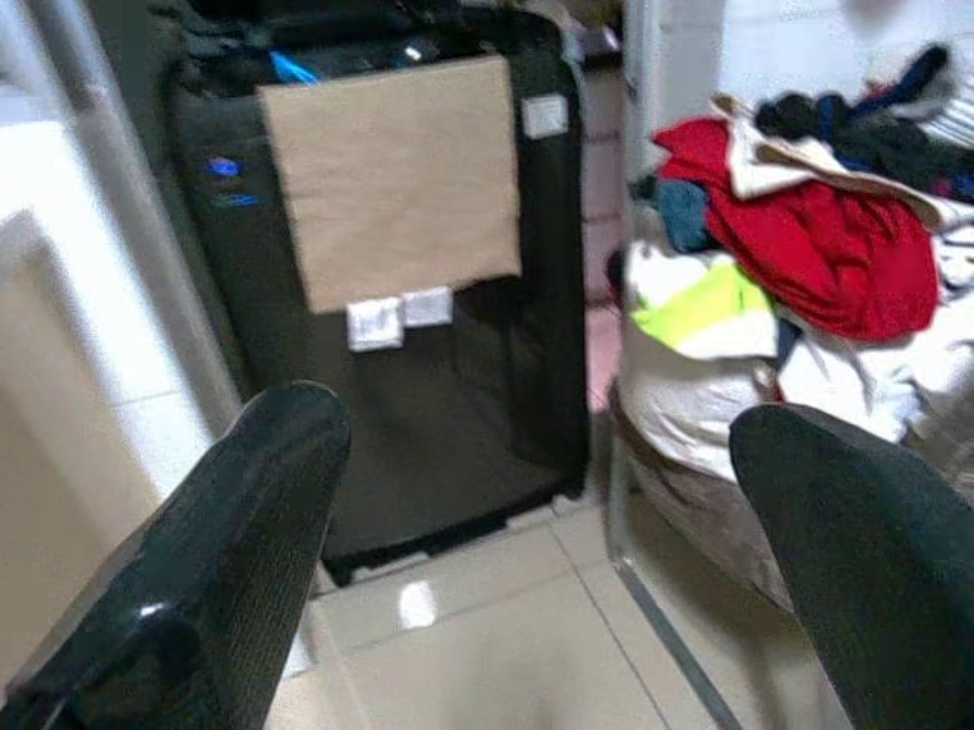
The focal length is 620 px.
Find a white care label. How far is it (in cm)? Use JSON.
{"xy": [373, 318], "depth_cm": 84.1}
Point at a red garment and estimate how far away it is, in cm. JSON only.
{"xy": [846, 257], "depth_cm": 47.8}
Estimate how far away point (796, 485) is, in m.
0.086
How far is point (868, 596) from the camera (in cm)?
7.1
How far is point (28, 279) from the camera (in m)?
0.546
